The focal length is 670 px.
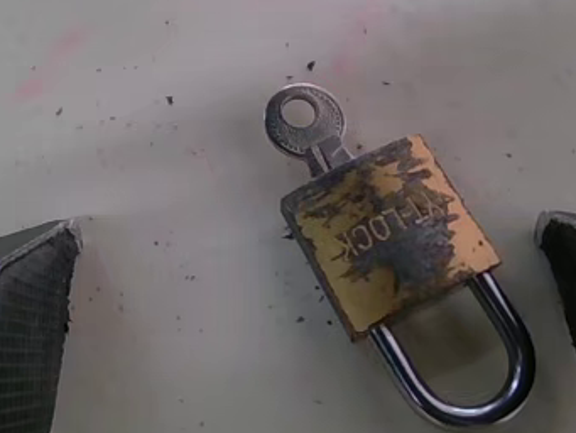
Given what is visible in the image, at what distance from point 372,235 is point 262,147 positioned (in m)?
0.028

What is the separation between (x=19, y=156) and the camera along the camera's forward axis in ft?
0.370

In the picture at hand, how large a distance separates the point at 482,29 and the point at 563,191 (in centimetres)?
3.2

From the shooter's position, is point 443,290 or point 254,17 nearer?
point 443,290

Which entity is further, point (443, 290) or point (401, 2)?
point (401, 2)

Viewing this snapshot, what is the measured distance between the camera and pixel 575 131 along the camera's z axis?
11.2 cm

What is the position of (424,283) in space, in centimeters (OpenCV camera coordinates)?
(1.8, 0.9, 9.1)

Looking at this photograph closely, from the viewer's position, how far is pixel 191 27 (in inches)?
4.69

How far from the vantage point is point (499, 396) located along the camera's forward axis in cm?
9.1

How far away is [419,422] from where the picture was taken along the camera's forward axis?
9.7 cm

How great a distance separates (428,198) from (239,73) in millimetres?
41

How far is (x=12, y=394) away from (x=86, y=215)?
4.1 centimetres

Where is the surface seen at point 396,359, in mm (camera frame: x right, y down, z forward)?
(15, 20, 93)

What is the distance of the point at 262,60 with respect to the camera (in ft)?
0.382

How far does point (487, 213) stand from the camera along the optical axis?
4.20 inches

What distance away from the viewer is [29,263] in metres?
0.082

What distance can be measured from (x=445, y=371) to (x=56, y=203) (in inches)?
2.65

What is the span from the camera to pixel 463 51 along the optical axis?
11.6 cm

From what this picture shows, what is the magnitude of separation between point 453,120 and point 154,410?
66 mm

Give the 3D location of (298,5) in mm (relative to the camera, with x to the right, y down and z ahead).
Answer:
(2, -38, 120)
